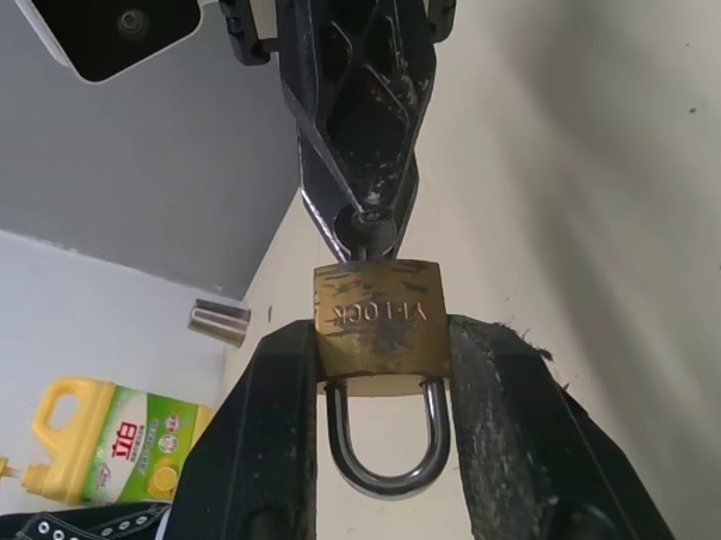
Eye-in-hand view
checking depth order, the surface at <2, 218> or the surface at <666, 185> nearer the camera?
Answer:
surface at <666, 185>
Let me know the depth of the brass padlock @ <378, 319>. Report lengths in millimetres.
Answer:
99
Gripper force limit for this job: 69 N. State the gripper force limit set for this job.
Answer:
69 N
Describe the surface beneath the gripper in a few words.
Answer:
A smooth, pale cream surface
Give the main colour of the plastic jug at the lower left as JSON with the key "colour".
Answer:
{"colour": "yellow"}
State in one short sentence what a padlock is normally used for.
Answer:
It is used to lock things such as doors, gates or boxes shut.
